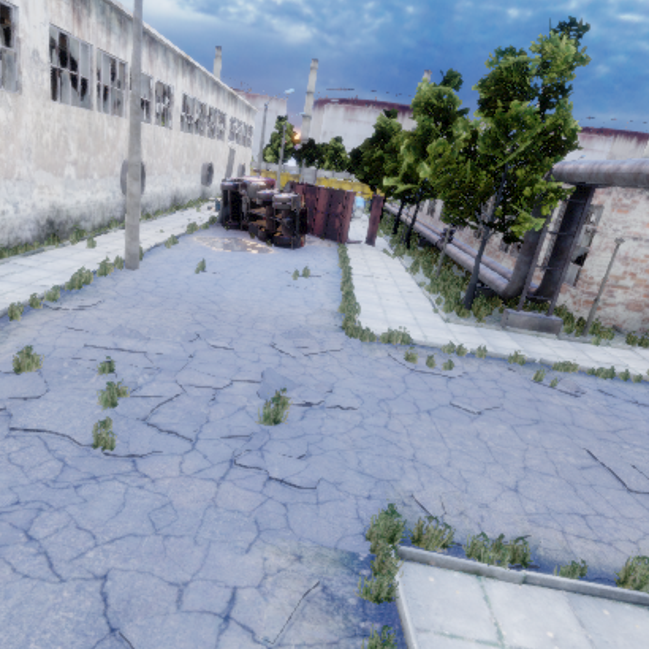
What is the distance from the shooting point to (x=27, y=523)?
548 cm

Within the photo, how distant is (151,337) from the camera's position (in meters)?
11.9

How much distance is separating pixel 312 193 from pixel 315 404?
85.5 ft

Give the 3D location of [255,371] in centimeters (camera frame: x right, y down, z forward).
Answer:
(-157, 105, 1106)

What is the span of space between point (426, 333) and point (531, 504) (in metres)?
8.56

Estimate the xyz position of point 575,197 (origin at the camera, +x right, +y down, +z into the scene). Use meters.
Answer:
(7.84, -3.98, 17.69)

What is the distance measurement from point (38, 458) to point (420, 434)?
649 cm

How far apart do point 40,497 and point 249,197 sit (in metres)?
26.0

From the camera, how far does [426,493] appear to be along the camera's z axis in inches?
300

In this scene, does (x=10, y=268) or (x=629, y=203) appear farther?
(x=629, y=203)

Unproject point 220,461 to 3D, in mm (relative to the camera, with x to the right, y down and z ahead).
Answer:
(-1610, 2106, 7482)

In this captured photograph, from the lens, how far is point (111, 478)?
6.58 m

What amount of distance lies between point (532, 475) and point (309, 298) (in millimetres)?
10694

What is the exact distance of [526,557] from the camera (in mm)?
6391

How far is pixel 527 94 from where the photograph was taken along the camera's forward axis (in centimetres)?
1768

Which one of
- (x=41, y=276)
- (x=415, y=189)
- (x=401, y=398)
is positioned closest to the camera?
(x=401, y=398)

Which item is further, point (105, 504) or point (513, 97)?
point (513, 97)

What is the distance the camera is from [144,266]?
18.9 m

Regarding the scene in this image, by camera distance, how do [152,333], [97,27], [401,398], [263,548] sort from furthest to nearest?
1. [97,27]
2. [152,333]
3. [401,398]
4. [263,548]

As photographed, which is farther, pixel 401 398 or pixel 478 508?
pixel 401 398

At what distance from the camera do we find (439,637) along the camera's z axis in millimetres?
5207

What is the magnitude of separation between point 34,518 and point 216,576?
7.76ft

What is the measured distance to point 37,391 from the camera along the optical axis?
832 cm
